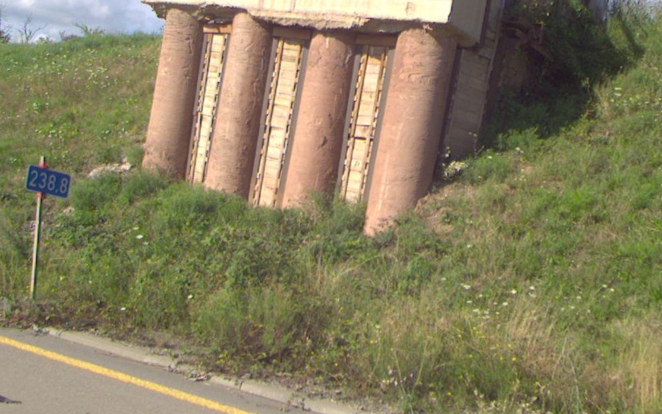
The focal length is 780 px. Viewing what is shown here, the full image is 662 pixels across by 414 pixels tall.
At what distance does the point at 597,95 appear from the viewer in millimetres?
12980

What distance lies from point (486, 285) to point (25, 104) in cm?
1260

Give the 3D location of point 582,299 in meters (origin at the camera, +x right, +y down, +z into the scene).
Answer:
(2.90, 1.02, 8.93)

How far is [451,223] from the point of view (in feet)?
35.6

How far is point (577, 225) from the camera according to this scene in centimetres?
1022

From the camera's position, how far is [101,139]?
1510 centimetres

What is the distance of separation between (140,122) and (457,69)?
6898 mm

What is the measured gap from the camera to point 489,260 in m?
9.84

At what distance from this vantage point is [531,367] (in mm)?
6878

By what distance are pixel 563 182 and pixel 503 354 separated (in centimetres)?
542

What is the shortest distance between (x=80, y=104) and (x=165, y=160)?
188 inches

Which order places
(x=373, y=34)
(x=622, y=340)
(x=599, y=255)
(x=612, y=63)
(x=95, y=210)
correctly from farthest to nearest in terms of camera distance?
1. (x=612, y=63)
2. (x=95, y=210)
3. (x=373, y=34)
4. (x=599, y=255)
5. (x=622, y=340)

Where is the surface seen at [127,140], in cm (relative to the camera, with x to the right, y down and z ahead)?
(-387, -121, 1488)

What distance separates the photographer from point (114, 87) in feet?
58.6

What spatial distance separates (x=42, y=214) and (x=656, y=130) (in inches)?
392

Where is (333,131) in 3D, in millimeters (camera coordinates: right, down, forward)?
(44, -1139, 12200)

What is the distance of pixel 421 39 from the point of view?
36.9 feet

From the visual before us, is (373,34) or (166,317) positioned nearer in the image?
(166,317)

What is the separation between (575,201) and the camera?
1044 centimetres

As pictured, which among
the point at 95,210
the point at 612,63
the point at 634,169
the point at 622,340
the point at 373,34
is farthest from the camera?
the point at 612,63

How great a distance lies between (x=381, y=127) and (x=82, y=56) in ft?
38.6

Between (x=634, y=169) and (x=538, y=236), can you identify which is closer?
(x=538, y=236)

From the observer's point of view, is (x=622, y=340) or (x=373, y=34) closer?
(x=622, y=340)
